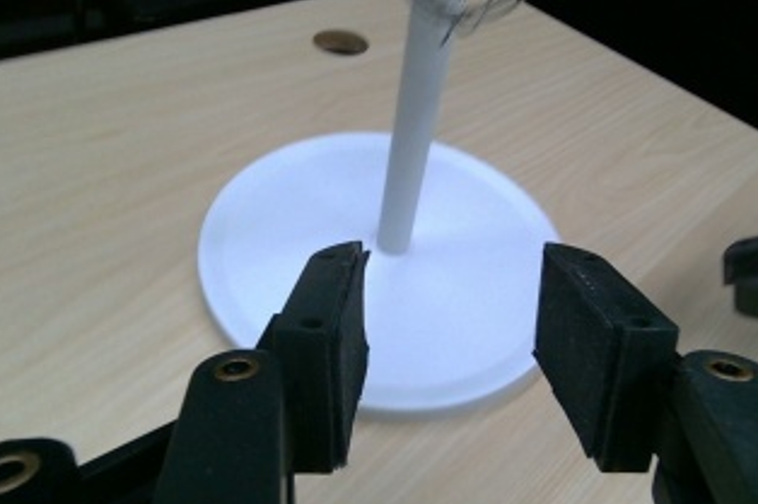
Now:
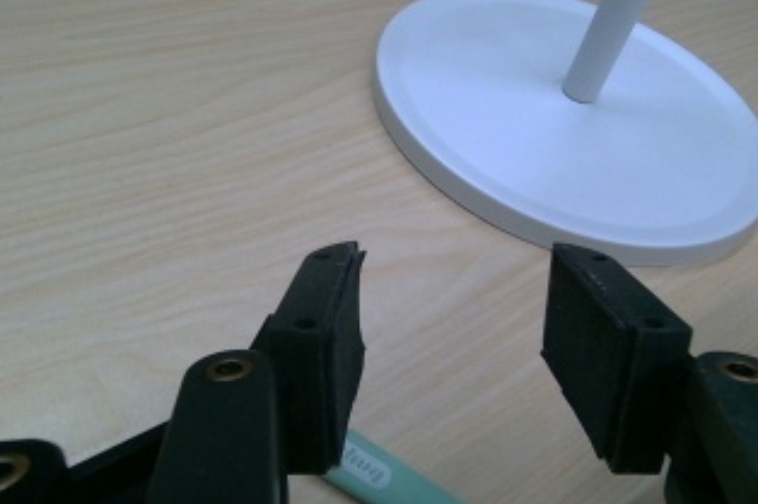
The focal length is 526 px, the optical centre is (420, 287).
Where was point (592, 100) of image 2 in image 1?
[405, 248]
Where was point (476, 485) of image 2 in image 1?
out of view
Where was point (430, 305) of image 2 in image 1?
out of view
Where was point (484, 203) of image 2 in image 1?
hidden
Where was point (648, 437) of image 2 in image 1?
on the gripper
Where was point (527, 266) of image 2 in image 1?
hidden
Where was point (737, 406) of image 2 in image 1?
on the gripper
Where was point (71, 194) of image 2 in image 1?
out of view
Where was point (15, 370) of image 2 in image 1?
out of view
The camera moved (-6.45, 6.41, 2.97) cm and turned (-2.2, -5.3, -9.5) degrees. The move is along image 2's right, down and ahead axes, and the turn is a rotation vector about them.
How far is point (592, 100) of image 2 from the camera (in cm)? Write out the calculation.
Match in image 1: (405, 248)
Lens distortion: small
Without the rotation = (405, 248) rotated by (2.2, 5.3, 9.5) degrees = (462, 230)
Shift in x = 462 - 592 = -130 px
Pixels from centre = 462 - 420 = 42 px
Depth = (focal length * move right - pixels from centre * move ahead) / shift = (526 * (-6.45) - 42 * 2.97) / (-130) = (-3392.7 - 124.74) / (-130) = -3517.44 / (-130) = 27.1 cm
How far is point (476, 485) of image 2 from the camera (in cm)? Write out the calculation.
Match in image 1: out of view, so can't triangulate
Depth by eye ≈ 15.4 cm
